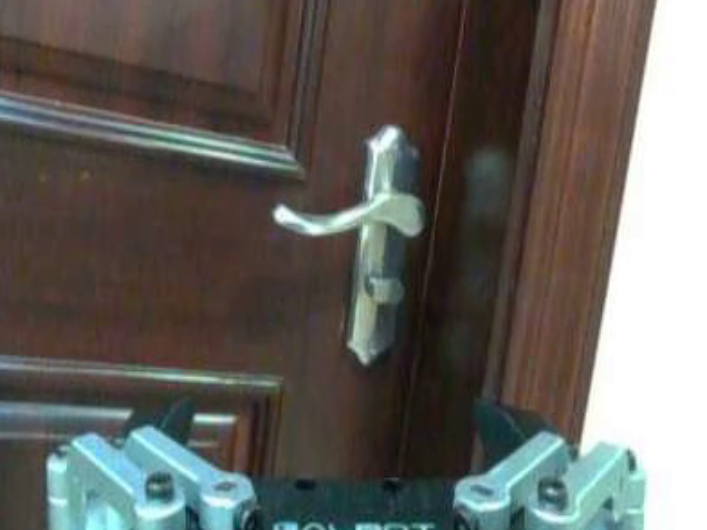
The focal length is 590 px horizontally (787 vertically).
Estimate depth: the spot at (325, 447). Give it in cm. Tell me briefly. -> Approximately 50.3cm.
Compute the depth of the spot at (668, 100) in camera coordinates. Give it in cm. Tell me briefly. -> Maybe 44.9cm.
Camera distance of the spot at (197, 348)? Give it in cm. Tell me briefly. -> Depth: 44.5cm.
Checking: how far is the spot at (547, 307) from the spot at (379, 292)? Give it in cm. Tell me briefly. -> roughly 12.8cm
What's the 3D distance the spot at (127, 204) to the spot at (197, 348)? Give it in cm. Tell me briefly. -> Straight line: 9.8cm.
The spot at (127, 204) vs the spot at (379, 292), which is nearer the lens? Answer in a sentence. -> It's the spot at (127, 204).
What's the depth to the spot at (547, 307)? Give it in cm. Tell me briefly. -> Roughly 42.2cm from the viewpoint.
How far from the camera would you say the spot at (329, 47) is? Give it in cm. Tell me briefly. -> About 44.5cm from the camera.
